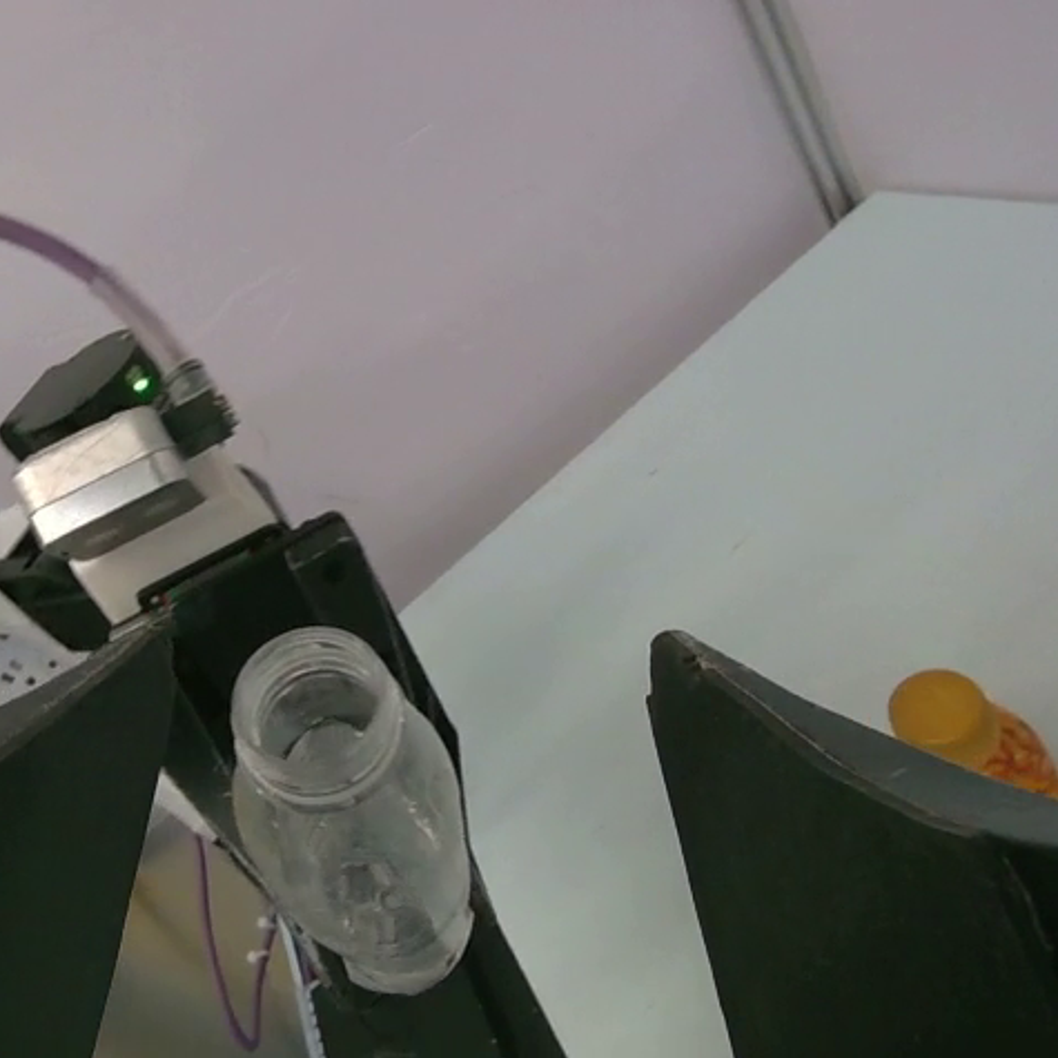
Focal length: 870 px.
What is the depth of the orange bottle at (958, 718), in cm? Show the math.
True size: about 7.4 cm
Endpoints: (893, 691), (1049, 758)
Size in the image = sqrt((1049 - 893)^2 + (758 - 691)^2) = 170 px
Depth = focal length * true size / size in the image = 870 * 7.4 / 170 = 37.9 cm
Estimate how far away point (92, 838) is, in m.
0.110
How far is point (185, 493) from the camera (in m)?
0.249
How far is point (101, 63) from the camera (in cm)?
67.4
